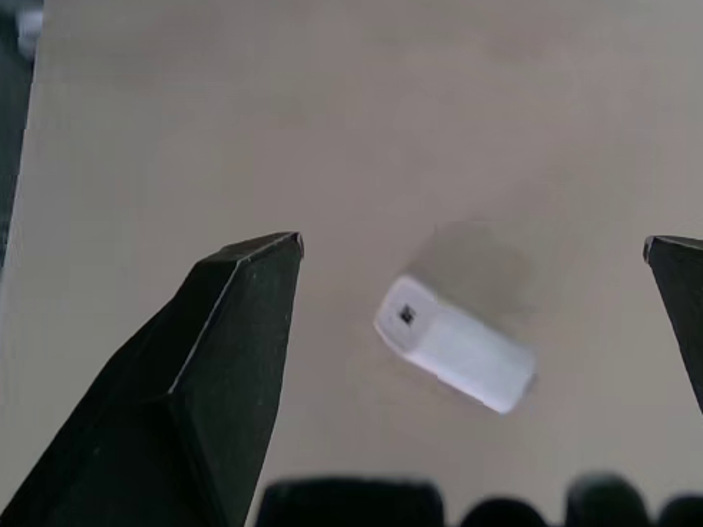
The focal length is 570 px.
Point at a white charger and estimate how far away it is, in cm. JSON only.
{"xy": [456, 343], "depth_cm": 18.9}
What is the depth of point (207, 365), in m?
0.064
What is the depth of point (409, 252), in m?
0.212
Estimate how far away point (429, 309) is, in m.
0.193
